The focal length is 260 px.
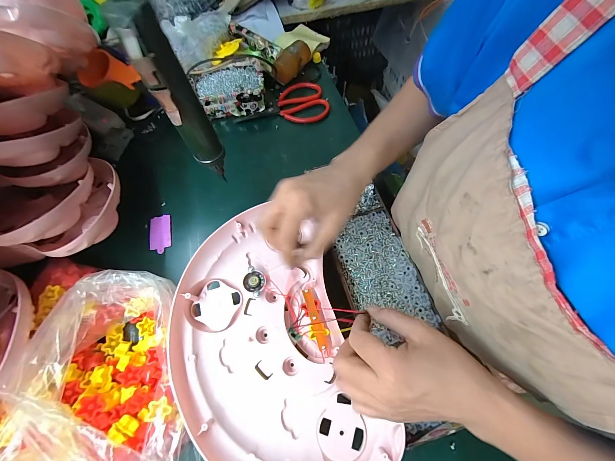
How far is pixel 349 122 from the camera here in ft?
1.802

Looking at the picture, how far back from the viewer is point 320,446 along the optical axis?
29.2 cm

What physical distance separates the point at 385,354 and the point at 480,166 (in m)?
0.170

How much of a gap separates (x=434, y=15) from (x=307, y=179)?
2.681ft

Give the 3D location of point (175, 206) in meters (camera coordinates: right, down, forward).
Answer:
(-0.235, -0.042, 0.470)

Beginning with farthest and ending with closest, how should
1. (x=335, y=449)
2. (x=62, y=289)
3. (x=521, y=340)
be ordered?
(x=62, y=289) → (x=335, y=449) → (x=521, y=340)

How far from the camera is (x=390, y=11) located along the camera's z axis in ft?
2.209

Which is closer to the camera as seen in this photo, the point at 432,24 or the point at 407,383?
the point at 407,383

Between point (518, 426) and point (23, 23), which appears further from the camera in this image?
point (23, 23)

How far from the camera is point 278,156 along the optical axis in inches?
20.02

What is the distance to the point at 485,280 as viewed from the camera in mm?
208

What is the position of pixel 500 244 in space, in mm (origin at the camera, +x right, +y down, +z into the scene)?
(143, 11, 195)

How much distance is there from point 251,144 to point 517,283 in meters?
0.473

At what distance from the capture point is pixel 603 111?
0.493 ft

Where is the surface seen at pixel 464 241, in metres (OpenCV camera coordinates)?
(0.131, 0.009, 0.220)

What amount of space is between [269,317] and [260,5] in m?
0.701

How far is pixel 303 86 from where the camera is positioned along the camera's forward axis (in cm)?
57.2

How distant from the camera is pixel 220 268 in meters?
0.371

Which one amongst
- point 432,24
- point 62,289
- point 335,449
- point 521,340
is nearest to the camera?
point 521,340

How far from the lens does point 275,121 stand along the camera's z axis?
0.546m

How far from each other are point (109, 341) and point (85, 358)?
2.9 cm

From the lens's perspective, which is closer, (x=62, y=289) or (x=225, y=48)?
(x=62, y=289)

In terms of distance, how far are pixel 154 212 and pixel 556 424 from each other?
1.843 feet
